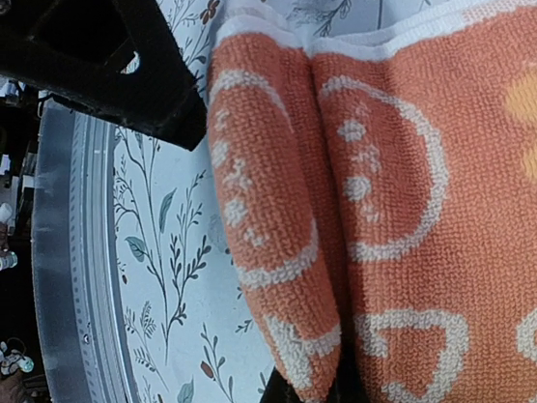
1. Follow the gripper's pointing line: does it get within 3.6 centimeters of the towel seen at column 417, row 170?
no
2. How much distance separates the camera from the towel? A rough figure will do.
8 centimeters
